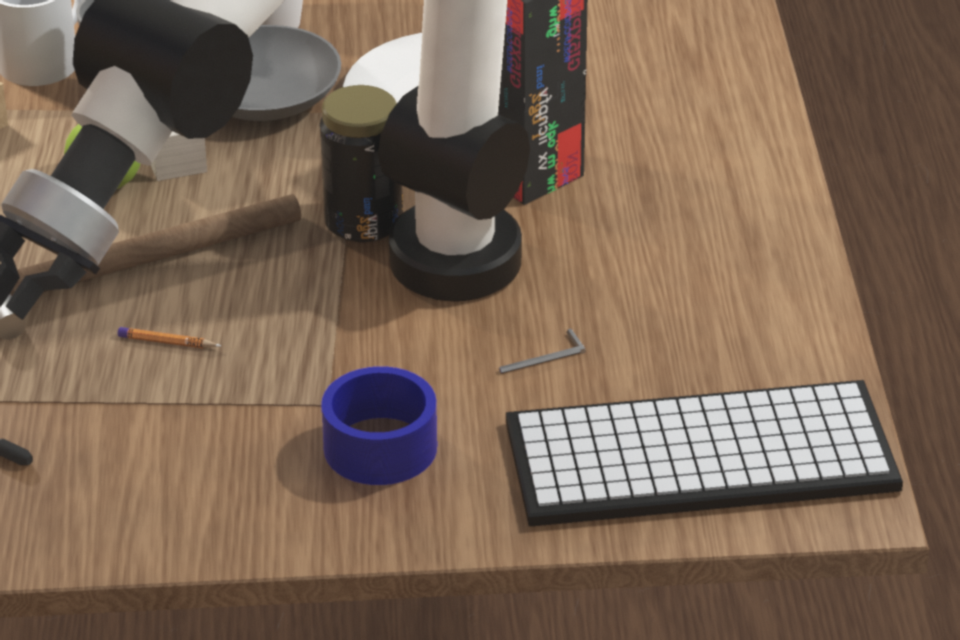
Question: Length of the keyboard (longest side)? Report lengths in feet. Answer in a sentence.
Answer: My estimate is 1.0 ft.

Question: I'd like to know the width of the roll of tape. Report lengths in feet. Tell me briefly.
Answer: Looks like 0.3 ft.

